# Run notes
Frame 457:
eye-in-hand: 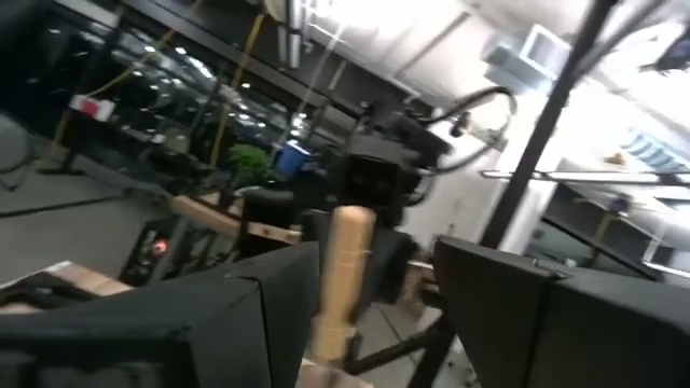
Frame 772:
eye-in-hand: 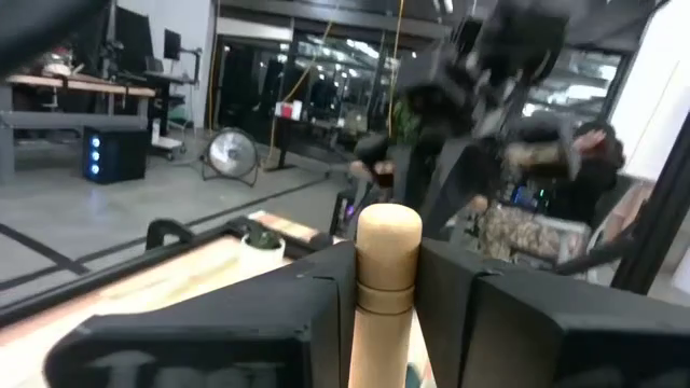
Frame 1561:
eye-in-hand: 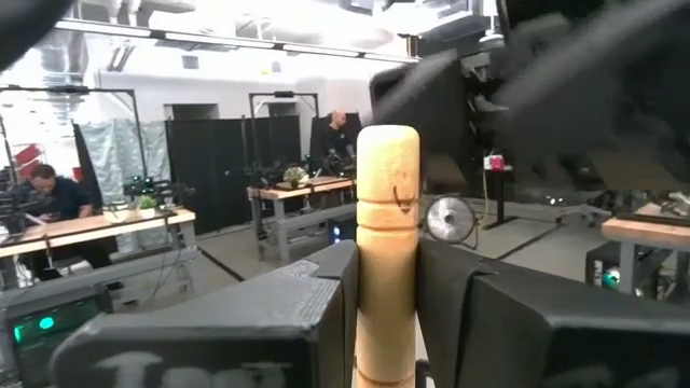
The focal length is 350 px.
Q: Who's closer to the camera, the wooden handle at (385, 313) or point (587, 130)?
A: Checking the wooden handle at (385, 313) against point (587, 130), the one with less depth is the wooden handle at (385, 313).
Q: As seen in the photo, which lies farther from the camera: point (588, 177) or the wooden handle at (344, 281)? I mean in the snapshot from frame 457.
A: Between point (588, 177) and the wooden handle at (344, 281), the more distant from the lens is point (588, 177).
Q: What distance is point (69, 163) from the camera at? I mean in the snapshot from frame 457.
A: The range from the camera to point (69, 163) is 3.86 m.
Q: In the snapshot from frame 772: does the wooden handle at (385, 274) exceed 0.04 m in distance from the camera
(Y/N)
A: Y
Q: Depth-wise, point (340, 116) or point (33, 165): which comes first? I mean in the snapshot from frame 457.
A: Between point (340, 116) and point (33, 165), the lens is nearest to point (33, 165).
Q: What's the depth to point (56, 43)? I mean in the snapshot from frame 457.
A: Relative to the camera, point (56, 43) sits at a depth of 3.90 m.
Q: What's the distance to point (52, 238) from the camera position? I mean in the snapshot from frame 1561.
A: The distance between the camera and point (52, 238) comes out to 2.23 m.
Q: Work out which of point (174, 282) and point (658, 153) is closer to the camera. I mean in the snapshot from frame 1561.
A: Between point (174, 282) and point (658, 153), the one that comes first in depth is point (658, 153).
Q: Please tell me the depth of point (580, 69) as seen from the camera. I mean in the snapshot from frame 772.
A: Point (580, 69) sits 4.10 m from the camera.
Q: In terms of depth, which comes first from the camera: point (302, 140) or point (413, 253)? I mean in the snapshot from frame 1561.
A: Between point (302, 140) and point (413, 253), the one closer to the camera is point (413, 253).
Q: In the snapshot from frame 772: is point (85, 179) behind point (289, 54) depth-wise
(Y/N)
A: N
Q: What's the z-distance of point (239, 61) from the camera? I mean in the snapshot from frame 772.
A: The photo places point (239, 61) at a depth of 5.01 m.
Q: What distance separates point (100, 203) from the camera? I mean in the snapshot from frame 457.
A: Looking through the camera, point (100, 203) is about 3.46 m away.
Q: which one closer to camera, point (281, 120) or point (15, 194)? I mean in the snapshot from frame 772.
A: Of point (281, 120) and point (15, 194), the lower depth value goes to point (15, 194).
